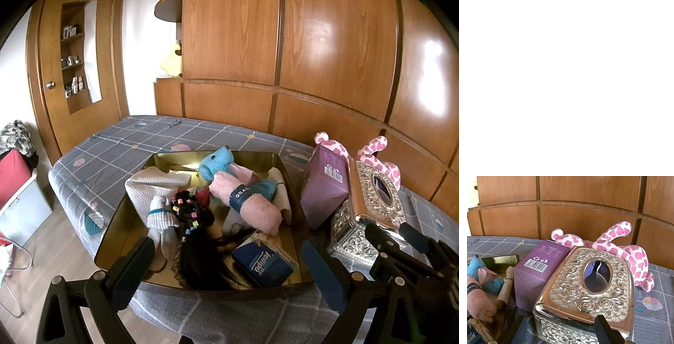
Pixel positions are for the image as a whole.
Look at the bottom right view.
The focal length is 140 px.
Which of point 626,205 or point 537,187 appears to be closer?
point 626,205

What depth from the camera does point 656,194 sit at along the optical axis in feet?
1.187

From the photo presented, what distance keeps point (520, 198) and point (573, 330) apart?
567mm

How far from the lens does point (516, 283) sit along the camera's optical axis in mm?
210

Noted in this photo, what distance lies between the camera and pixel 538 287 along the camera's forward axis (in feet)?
0.648

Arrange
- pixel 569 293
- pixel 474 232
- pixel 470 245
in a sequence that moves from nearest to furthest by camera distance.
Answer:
pixel 569 293
pixel 470 245
pixel 474 232

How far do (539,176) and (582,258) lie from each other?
42.8 centimetres

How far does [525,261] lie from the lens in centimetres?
21.6

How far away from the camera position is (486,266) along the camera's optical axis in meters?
0.316

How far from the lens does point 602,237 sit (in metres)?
0.310

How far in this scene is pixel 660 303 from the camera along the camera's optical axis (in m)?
0.285

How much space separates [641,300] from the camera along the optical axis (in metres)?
0.292

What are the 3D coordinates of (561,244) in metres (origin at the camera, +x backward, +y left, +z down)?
(-0.286, 0.020, -0.032)

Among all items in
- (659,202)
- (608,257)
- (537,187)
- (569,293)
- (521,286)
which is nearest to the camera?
(569,293)

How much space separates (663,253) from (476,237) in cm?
91.6

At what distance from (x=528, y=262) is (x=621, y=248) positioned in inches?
7.60

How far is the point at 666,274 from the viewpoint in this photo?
0.395 metres

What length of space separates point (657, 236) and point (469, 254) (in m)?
0.753

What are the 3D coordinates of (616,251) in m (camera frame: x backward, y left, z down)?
(-0.260, -0.092, -0.018)

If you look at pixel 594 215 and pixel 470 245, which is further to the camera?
pixel 470 245

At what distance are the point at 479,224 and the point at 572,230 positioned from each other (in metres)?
0.565

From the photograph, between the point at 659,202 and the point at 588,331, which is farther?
the point at 659,202

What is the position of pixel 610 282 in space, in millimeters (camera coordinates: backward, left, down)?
(-177, -54, 30)
